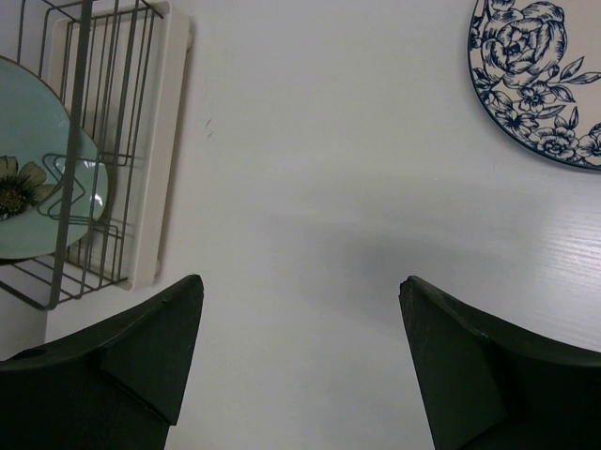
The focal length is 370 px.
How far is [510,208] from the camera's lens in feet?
0.994

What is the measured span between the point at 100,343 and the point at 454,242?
0.986ft

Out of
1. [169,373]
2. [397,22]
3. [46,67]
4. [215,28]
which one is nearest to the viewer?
[169,373]

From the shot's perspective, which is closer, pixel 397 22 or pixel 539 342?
pixel 539 342

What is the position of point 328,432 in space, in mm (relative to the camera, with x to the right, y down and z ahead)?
(22, 213, 384)

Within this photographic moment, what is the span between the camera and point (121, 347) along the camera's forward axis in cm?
8.3

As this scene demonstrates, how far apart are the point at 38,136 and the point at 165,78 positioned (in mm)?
178

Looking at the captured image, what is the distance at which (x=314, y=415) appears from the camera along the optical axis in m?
0.392

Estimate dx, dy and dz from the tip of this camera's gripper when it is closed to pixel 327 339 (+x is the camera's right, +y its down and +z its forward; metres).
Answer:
(0.024, 0.094, 0.237)

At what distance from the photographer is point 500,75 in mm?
298

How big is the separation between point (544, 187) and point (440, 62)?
14.3cm

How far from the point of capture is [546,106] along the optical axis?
285 mm

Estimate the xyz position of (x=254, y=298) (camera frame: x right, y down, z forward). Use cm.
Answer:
(-6.2, 8.1, 43.5)

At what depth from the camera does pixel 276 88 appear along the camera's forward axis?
1.390 feet

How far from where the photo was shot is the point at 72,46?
22.36 inches

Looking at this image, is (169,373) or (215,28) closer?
(169,373)

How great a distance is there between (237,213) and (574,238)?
0.338m

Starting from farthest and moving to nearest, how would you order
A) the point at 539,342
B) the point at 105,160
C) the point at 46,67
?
1. the point at 46,67
2. the point at 105,160
3. the point at 539,342

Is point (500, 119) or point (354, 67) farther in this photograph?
point (354, 67)

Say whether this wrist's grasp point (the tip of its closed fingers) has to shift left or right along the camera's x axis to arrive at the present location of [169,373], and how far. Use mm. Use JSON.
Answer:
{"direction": "left", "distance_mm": 39}

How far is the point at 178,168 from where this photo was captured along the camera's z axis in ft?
1.655

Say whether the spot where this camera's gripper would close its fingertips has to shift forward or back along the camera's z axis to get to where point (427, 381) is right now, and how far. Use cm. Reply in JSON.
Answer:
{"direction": "back", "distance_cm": 3.1}

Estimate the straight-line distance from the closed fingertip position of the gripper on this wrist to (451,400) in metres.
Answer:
0.069

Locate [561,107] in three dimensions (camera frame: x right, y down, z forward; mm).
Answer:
(195, -94, 281)

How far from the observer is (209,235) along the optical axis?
1.550 ft

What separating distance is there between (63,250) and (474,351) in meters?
0.442

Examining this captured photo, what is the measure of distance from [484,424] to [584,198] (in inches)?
10.63
